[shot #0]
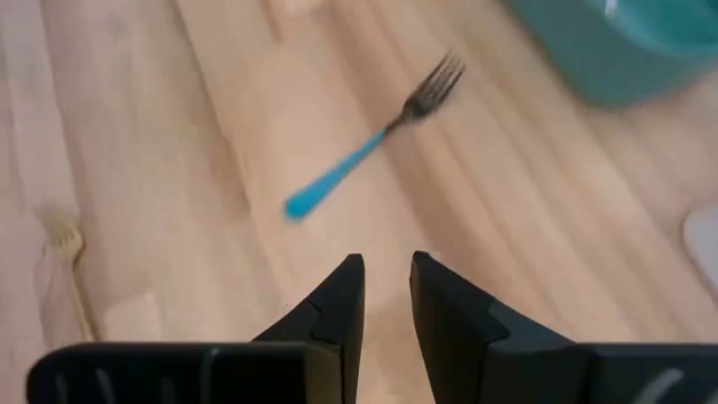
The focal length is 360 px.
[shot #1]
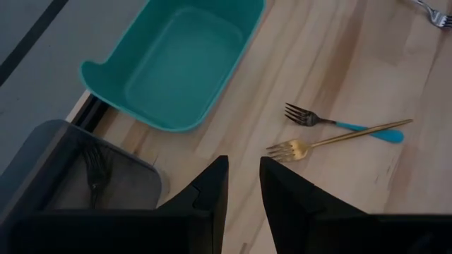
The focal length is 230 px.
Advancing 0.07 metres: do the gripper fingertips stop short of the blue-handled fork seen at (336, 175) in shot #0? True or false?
True
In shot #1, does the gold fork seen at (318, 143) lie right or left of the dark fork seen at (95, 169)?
right
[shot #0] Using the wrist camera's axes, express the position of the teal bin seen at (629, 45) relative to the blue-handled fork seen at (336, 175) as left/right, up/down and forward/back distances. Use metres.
right by 0.169, up by 0.068, back by 0.077
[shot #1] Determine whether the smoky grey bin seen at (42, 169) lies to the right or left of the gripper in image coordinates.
left
